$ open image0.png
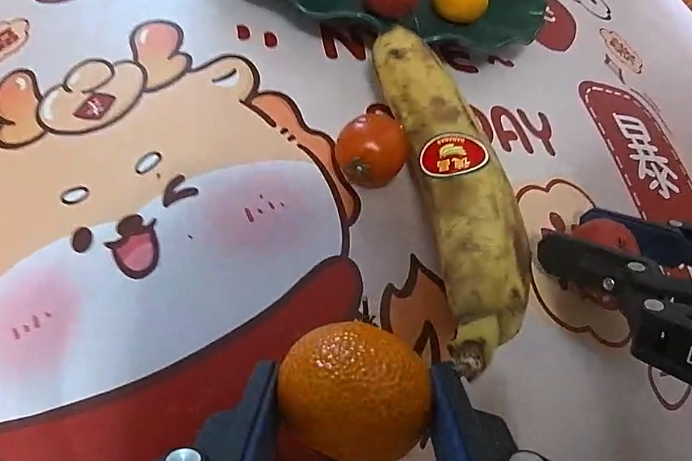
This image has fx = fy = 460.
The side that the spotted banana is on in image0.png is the right.
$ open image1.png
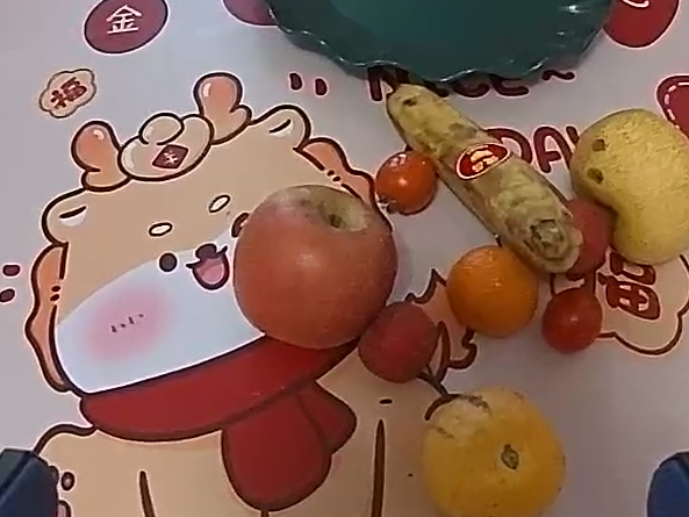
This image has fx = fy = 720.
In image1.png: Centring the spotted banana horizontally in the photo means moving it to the left.
